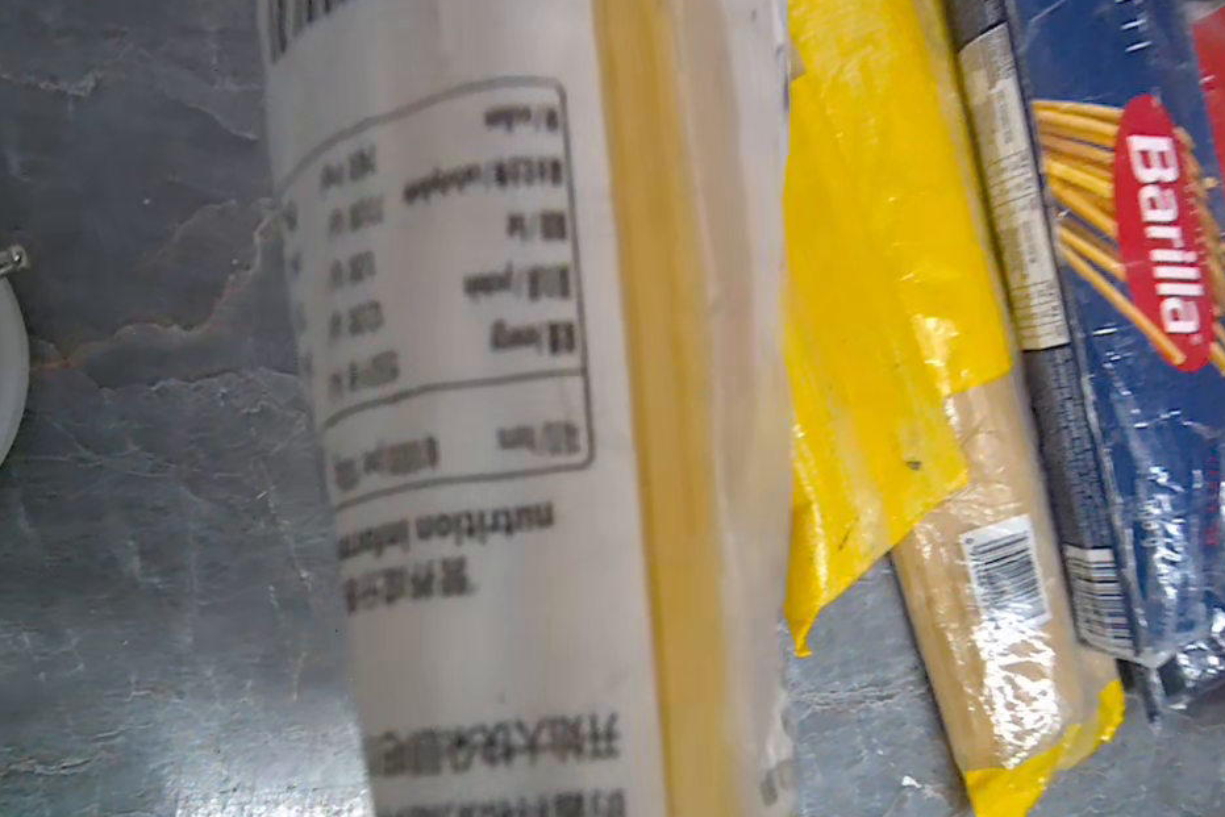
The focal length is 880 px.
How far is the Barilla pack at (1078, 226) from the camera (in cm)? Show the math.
Physical size ≈ 7.4 cm
Edge pixels: (1000, 242), (1224, 198)
Size in pixels = √((1224 - 1000)² + (242 - 198)²) = 228 px
Depth = focal length × physical size / size in pixels = 880 × 7.4 / 228 = 28.6 cm
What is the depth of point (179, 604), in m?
0.238
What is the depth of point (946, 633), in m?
0.321
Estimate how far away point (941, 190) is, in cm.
29.8
